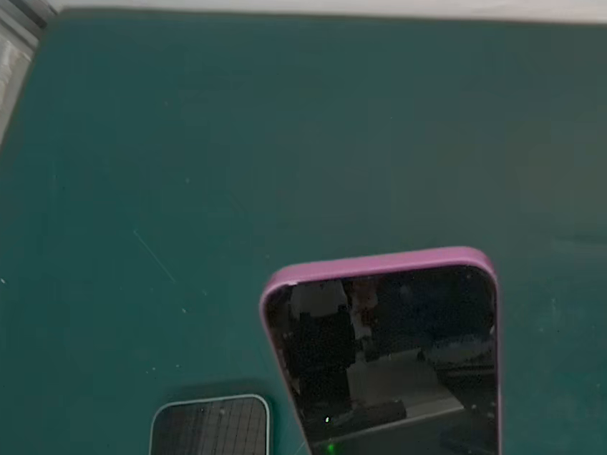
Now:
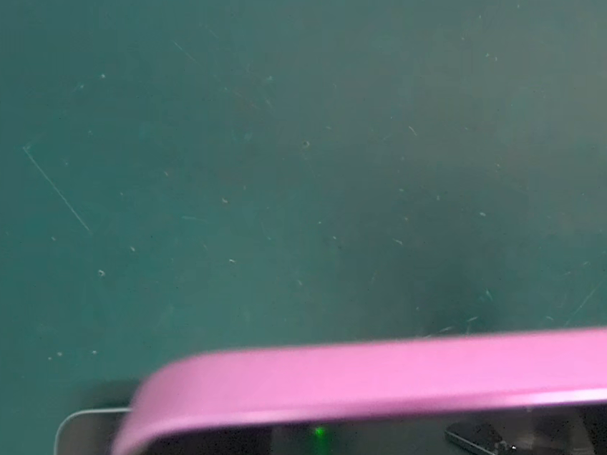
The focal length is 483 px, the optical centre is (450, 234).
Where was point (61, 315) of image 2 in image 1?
[156, 341]
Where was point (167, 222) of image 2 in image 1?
[229, 273]
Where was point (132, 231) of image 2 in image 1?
[205, 281]
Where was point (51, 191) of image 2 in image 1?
[151, 258]
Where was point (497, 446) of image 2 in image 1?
[459, 415]
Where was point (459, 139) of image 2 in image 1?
[427, 205]
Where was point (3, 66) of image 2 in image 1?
[121, 178]
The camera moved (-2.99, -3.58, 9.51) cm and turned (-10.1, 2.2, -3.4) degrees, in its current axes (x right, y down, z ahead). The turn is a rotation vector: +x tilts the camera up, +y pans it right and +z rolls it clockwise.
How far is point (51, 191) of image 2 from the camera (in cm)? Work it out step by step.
Match in image 1: (151, 258)
Lens distortion: small
Corrected for the turn = (151, 258) rotated by (10.1, -2.2, 3.4) degrees = (123, 153)
Parallax in x = 123 - 51 = 72 px
Pixels from centre = 123 - 450 = -327 px
Depth = (focal length * move right - pixels from centre * move ahead) / parallax = (483 * (-2.99) - (-327) * 9.51) / 72 = (-1444.17 - (-3109.77)) / 72 = 1665.6 / 72 = 23.1 cm
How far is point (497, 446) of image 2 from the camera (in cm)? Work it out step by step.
Match in image 1: (459, 415)
Lens distortion: small, but non-square pixels can throw off triangulation
Depth by eye ~ 20.6 cm
